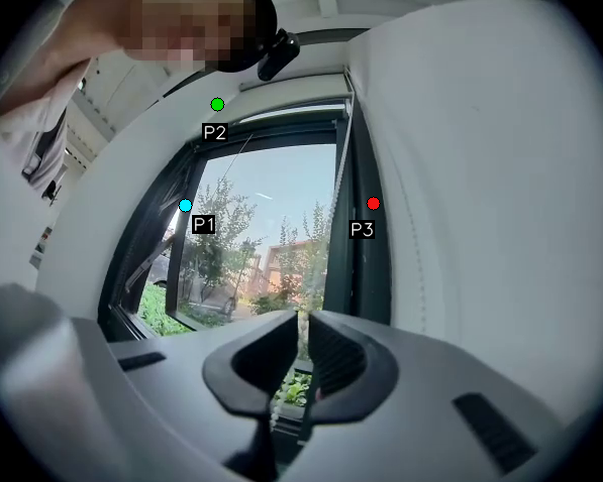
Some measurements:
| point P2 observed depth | 64 centimetres |
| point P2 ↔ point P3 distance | 104 centimetres |
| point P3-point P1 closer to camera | point P3 |
